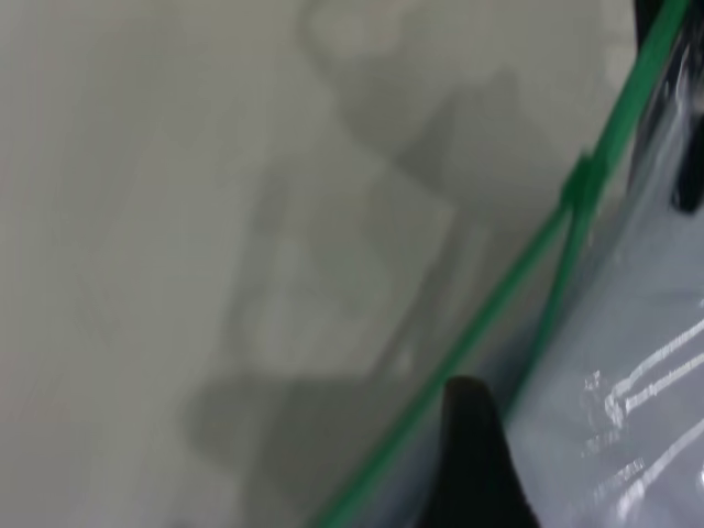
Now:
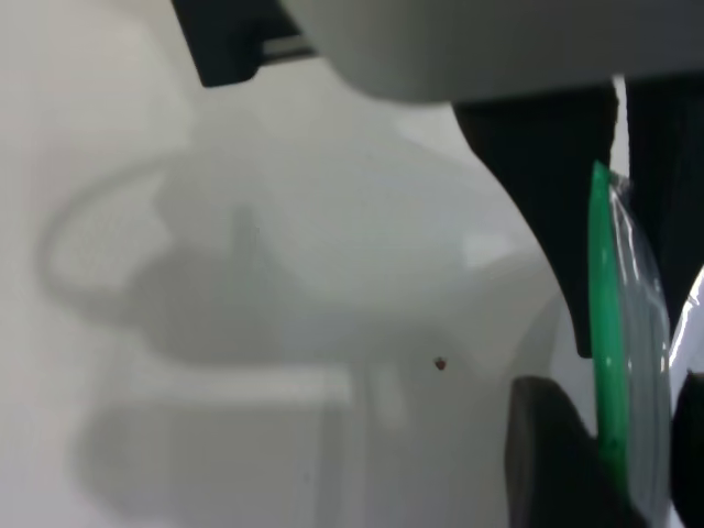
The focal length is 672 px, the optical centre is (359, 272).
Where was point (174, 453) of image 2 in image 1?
[419, 370]
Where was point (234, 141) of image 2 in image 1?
[516, 136]
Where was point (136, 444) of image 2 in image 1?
[392, 355]
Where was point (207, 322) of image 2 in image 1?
[463, 276]
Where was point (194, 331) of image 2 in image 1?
[451, 280]
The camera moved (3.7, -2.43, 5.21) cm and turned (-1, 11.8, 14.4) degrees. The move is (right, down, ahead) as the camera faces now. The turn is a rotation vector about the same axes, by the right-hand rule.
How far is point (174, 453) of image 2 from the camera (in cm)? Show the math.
Same point in image 1: (419, 370)
Lens distortion: small
With the camera's turn undone = (419, 370) rotated by (1, -11.8, -14.4) degrees = (303, 357)
Shift in x = 303 - 174 = 129 px
Pixels from centre = 303 - 359 = -56 px
Depth = (focal length × move right - pixels from centre × move ahead) / shift = (672 × 3.7 - (-56) × 5.21) / 129 = (2486.4 - (-291.76)) / 129 = 2778.16 / 129 = 21.5 cm
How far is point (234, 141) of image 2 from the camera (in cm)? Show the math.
Same point in image 1: (516, 136)
Lens distortion: small
With the camera's turn undone = (516, 136) rotated by (1, -11.8, -14.4) degrees = (337, 110)
Shift in x = 337 - 234 = 103 px
Pixels from centre = 337 - 359 = -22 px
Depth = (focal length × move right - pixels from centre × move ahead) / shift = (672 × 3.7 - (-22) × 5.21) / 103 = (2486.4 - (-114.62)) / 103 = 2601.02 / 103 = 25.3 cm
